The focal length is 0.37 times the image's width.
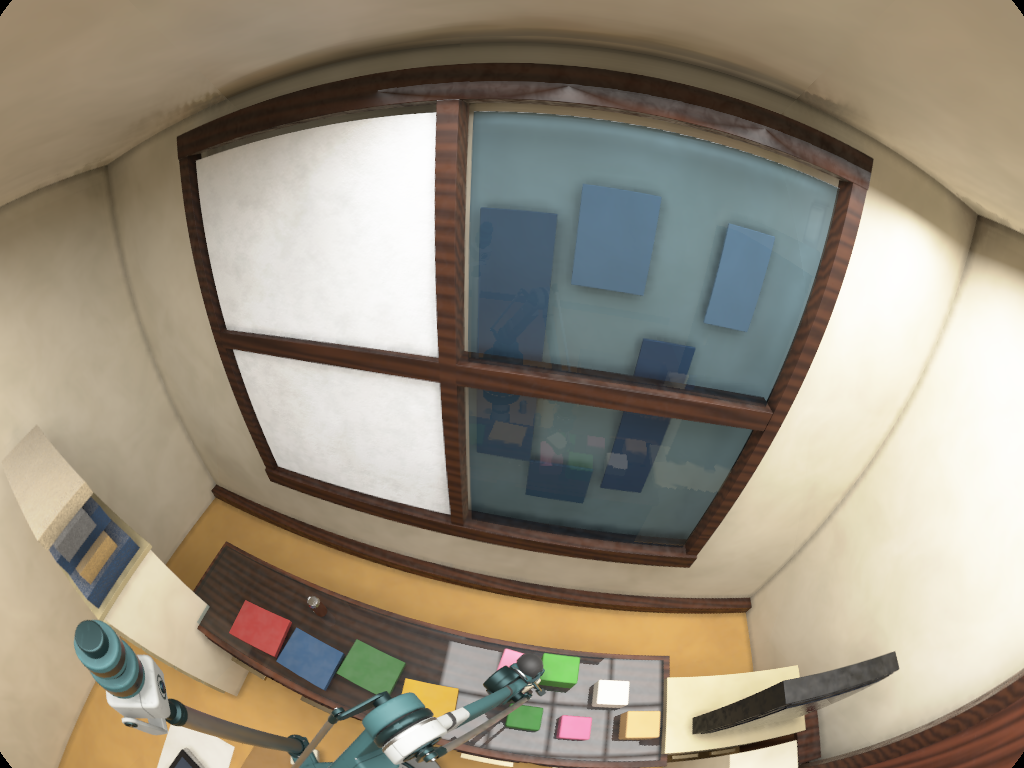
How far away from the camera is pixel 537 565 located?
2020mm

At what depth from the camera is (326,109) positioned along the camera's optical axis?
2.595 ft

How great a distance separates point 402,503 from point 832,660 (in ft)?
7.717

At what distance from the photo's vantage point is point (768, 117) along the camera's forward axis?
0.620 metres

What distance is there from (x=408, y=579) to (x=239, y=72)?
8.842 ft

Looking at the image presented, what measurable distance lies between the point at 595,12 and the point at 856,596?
2334 mm

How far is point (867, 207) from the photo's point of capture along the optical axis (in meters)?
0.734

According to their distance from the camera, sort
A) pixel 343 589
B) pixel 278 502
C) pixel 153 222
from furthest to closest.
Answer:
pixel 278 502 > pixel 343 589 > pixel 153 222

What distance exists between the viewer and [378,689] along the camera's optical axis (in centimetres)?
110.6

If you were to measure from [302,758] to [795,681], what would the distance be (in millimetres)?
1297

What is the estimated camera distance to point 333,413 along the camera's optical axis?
1.472m

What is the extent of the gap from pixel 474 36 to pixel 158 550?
3.515 meters

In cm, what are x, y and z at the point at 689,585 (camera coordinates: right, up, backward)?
(109.7, -124.6, -194.6)

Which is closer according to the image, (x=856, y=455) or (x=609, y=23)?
(x=609, y=23)

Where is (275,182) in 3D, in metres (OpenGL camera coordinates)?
(-0.775, 0.660, -0.955)

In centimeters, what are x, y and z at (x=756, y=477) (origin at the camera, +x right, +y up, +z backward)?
(107.2, -41.0, -139.4)

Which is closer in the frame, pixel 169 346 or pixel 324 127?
pixel 324 127

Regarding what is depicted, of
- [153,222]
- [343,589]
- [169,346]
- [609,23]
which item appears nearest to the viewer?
[609,23]

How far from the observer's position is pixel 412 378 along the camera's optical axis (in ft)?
4.102

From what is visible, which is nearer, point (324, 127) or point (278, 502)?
point (324, 127)

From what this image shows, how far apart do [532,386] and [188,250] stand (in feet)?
5.671

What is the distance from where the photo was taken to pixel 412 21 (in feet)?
1.848

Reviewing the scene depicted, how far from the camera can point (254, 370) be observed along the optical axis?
1438 mm
